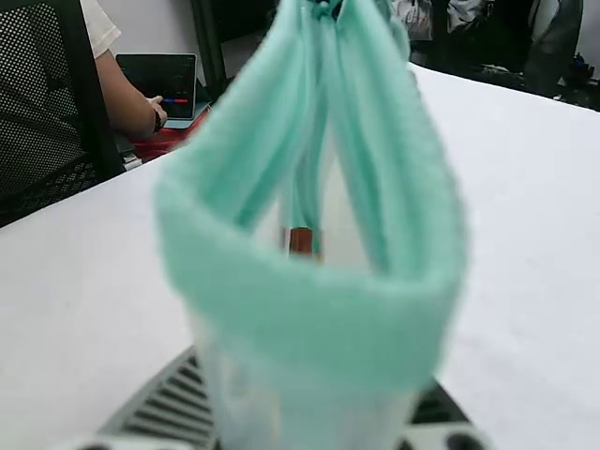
Question: Which one is more distant from the lens: point (21, 257) or point (122, 344)? Tell me briefly.
Answer: I'd go with point (21, 257).

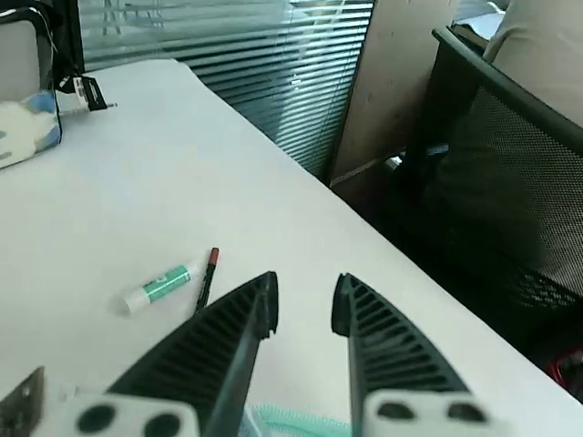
Question: Which one is more distant from the lens: point (173, 307) or point (159, 357)? Tell me briefly.
Answer: I'd go with point (173, 307).

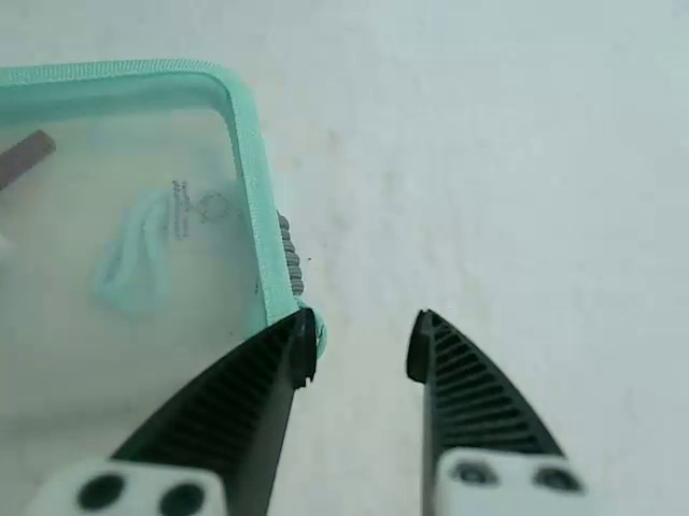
Question: Which one is more distant from the lens: point (300, 467) or point (591, 261)? Tell me briefly.
Answer: I'd go with point (591, 261).

